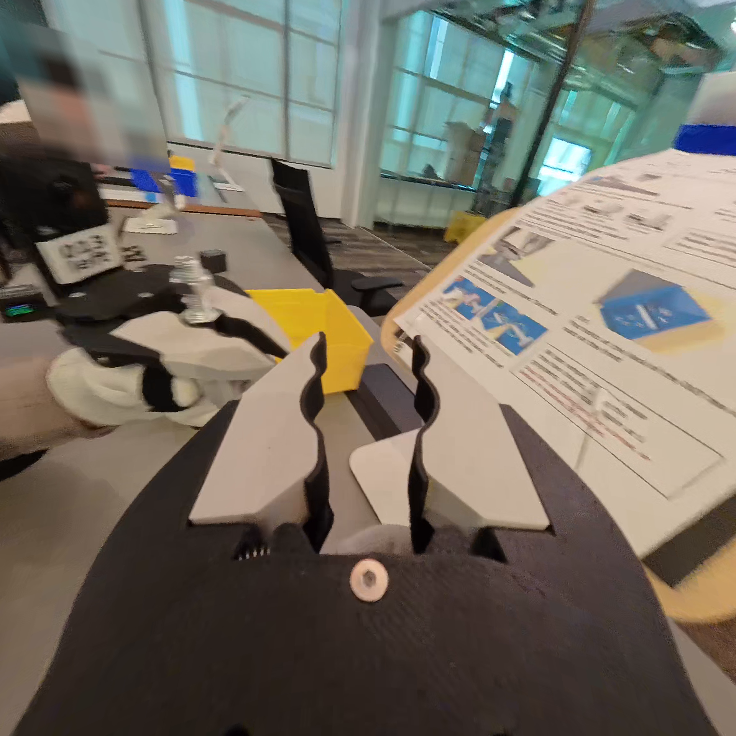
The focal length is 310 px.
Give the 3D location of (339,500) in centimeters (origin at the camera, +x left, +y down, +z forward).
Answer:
(3.4, 15.7, 36.7)

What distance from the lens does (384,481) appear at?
393 mm

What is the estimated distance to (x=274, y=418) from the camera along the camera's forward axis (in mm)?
86

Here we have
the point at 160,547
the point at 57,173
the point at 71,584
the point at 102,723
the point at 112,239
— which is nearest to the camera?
the point at 102,723

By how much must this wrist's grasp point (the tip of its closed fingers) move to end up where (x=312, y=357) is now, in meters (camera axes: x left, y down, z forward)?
(0.021, 0.011, -0.037)

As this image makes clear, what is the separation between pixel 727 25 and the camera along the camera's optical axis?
2.649m

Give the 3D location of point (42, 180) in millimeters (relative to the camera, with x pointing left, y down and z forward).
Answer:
(162, -93, 154)

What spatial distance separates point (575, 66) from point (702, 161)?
17.474ft

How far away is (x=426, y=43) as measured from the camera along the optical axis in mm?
4242

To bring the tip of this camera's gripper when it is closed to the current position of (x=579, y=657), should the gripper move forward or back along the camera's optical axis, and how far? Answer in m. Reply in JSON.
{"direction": "back", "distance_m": 0.110}

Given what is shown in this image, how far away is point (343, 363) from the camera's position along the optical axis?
48.1 centimetres

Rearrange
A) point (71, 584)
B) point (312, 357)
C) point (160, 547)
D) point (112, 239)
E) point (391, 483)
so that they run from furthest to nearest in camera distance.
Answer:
point (391, 483), point (71, 584), point (112, 239), point (312, 357), point (160, 547)

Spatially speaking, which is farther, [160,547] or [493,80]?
[493,80]

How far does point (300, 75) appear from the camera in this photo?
13.485ft

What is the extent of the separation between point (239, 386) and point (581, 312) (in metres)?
0.275

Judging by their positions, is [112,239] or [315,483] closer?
[315,483]

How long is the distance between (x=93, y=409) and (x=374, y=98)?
18.165 ft

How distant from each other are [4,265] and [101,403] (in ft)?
6.146

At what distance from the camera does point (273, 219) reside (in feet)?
15.603

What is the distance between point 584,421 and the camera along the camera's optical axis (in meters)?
0.223

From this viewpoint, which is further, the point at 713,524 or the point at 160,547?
the point at 713,524

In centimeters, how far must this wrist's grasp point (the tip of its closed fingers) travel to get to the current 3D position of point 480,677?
12.6

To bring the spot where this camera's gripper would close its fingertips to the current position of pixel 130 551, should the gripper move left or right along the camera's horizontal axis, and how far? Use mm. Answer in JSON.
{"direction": "left", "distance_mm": 44}

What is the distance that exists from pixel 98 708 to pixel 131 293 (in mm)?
211

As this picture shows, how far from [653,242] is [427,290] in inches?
7.98

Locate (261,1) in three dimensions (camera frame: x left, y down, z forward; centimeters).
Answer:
(123.4, -425.0, 358.3)

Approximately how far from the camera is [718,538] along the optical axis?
165 mm
